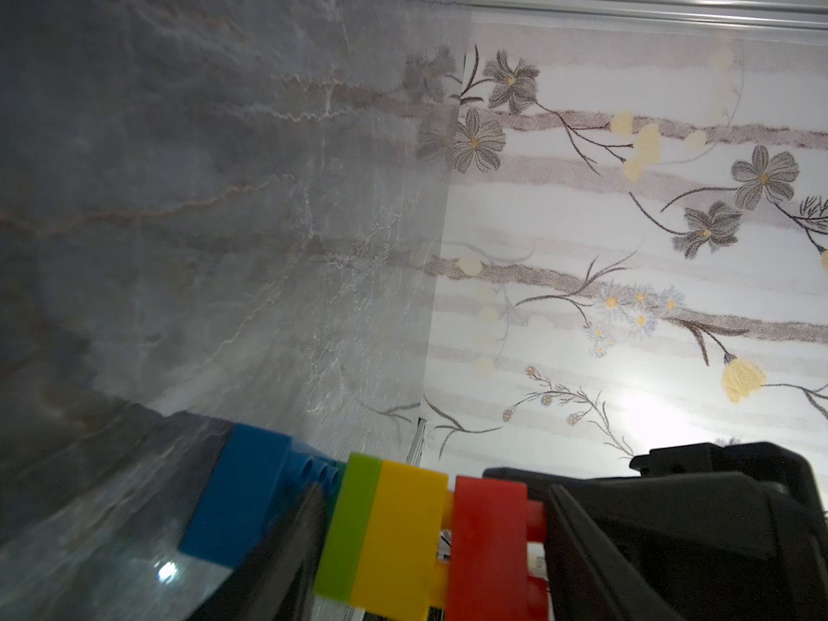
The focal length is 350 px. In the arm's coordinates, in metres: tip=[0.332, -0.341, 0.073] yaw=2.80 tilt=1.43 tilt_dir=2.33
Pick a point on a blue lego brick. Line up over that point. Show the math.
Blue lego brick: at (268, 464)
Spot straight below the gripper: (427, 503)
Offset right in the picture ≈ 0.001 m
Offset up in the picture ≈ 0.003 m
Picture right, in the arm's axes = (cos(yaw), sin(yaw)) = (cos(2.80), sin(2.80)) = (-0.942, 0.335)
Picture up, in the arm's axes = (-sin(yaw), cos(yaw)) = (-0.335, -0.942)
Move = offset right · picture right + offset up · picture up = 0.001 · (-0.942, 0.335) + 0.003 · (-0.335, -0.942) = (-0.002, -0.002) m
New position = tip + move = (0.332, -0.341) + (-0.002, -0.002) = (0.330, -0.343) m
Length of the move = √((-0.002)² + (-0.002)²) = 0.003 m
Lined up to begin with (within 0.02 m)? 0.003 < 0.02, so yes
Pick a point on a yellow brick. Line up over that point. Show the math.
Yellow brick: at (393, 585)
Spot straight below the gripper: (427, 503)
Offset right in the picture ≈ -0.018 m
Offset up in the picture ≈ 0.000 m
Picture right, in the arm's axes = (cos(yaw), sin(yaw)) = (cos(2.80), sin(2.80)) = (-0.942, 0.335)
Picture up, in the arm's axes = (-sin(yaw), cos(yaw)) = (-0.335, -0.942)
Move = offset right · picture right + offset up · picture up = -0.018 · (-0.942, 0.335) + 0.000 · (-0.335, -0.942) = (0.017, -0.006) m
New position = tip + move = (0.332, -0.341) + (0.017, -0.006) = (0.349, -0.347) m
Length of the move = √(0.017² + (-0.006)²) = 0.018 m
Lined up to begin with (within 0.02 m)? 0.018 < 0.02, so yes
